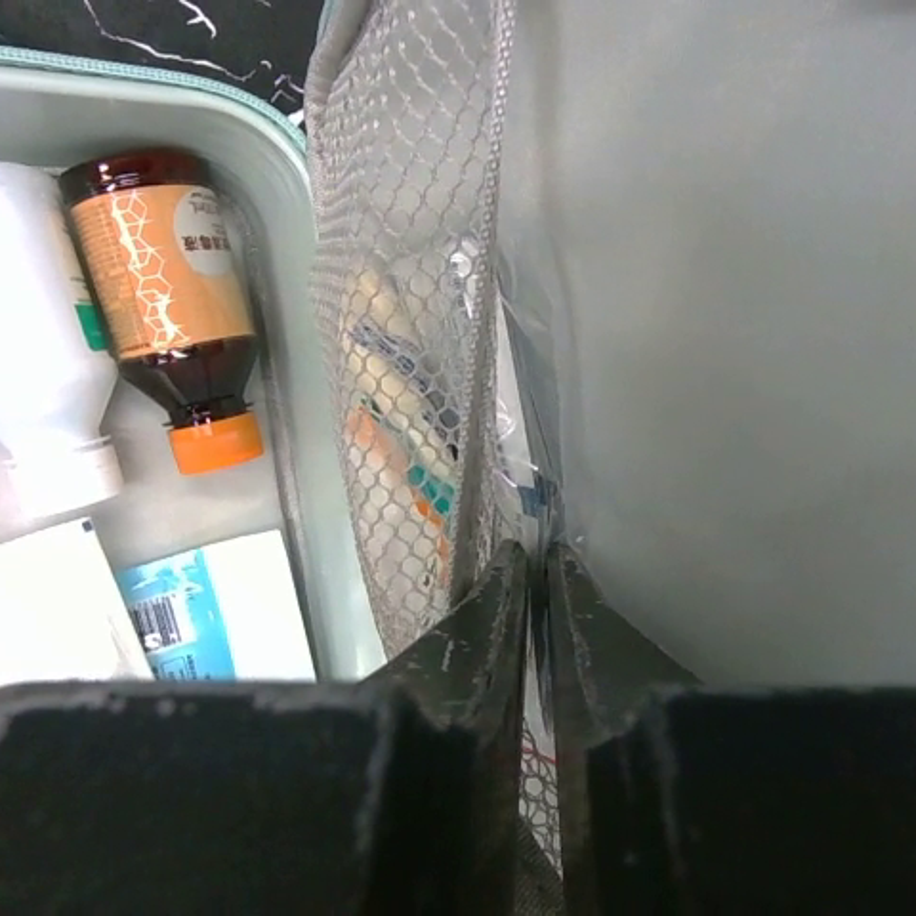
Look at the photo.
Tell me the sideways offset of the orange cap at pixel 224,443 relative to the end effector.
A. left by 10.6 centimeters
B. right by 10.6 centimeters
A. left by 10.6 centimeters
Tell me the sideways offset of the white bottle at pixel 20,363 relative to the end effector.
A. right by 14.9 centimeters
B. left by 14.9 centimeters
B. left by 14.9 centimeters
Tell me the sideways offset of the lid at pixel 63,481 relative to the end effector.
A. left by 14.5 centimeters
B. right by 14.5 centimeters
A. left by 14.5 centimeters
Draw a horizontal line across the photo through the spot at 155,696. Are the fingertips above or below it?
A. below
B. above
B. above
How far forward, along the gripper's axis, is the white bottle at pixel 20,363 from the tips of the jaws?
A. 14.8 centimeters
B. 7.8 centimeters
B. 7.8 centimeters
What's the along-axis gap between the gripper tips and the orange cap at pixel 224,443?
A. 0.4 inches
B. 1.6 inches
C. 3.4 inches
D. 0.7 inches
C. 3.4 inches
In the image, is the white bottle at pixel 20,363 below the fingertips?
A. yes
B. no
B. no
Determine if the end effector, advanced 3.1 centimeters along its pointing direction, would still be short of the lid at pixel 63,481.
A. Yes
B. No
A. Yes
